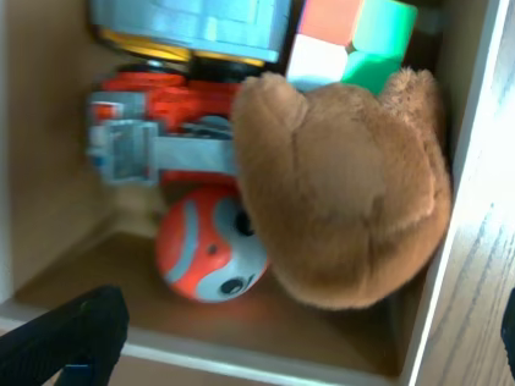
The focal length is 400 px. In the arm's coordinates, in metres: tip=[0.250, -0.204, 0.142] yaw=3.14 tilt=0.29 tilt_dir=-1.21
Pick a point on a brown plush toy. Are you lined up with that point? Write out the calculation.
Brown plush toy: at (345, 177)
Going straight down, the gripper lands at: (318, 240)
Error right in the image ≈ 0.008 m
Error up in the image ≈ 0.022 m
Image right, in the arm's axes = (cos(yaw), sin(yaw)) = (cos(3.14), sin(3.14)) = (-1.000, 0.002)
Image up, in the arm's axes = (-sin(yaw), cos(yaw)) = (-0.002, -1.000)
Move = error right × image right + error up × image up = 0.008 × (-1.000, 0.002) + 0.022 × (-0.002, -1.000) = (-0.008, -0.022) m
Target = tip + move = (0.250, -0.204) + (-0.008, -0.022) = (0.242, -0.226) m
Distance to move = √((-0.008)² + (-0.022)²) = 0.023 m
Lined up (within 0.02 m)? 0.023 ≥ 0.02, so no
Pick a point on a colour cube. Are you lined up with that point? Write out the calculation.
Colour cube: at (356, 25)
Going straight down, the gripper lands at: (318, 240)
Error right in the image ≈ 0.011 m
Error up in the image ≈ 0.080 m
Image right, in the arm's axes = (cos(yaw), sin(yaw)) = (cos(3.14), sin(3.14)) = (-1.000, 0.002)
Image up, in the arm's axes = (-sin(yaw), cos(yaw)) = (-0.002, -1.000)
Move = error right × image right + error up × image up = 0.011 × (-1.000, 0.002) + 0.080 × (-0.002, -1.000) = (-0.011, -0.080) m
Target = tip + move = (0.250, -0.204) + (-0.011, -0.080) = (0.239, -0.284) m
Distance to move = √((-0.011)² + (-0.080)²) = 0.081 m
Lined up (within 0.02 m)? 0.081 ≥ 0.02, so no
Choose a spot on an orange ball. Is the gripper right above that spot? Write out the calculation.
Orange ball: at (212, 257)
Going straight down, the gripper lands at: (318, 240)
Error right in the image ≈ -0.051 m
Error up in the image ≈ -0.023 m
Image right, in the arm's axes = (cos(yaw), sin(yaw)) = (cos(3.14), sin(3.14)) = (-1.000, 0.002)
Image up, in the arm's axes = (-sin(yaw), cos(yaw)) = (-0.002, -1.000)
Move = error right × image right + error up × image up = -0.051 × (-1.000, 0.002) + (-0.023) × (-0.002, -1.000) = (0.051, 0.023) m
Target = tip + move = (0.250, -0.204) + (0.051, 0.023) = (0.301, -0.181) m
Distance to move = √(0.051² + 0.023²) = 0.056 m
Lined up (within 0.02 m)? 0.056 ≥ 0.02, so no
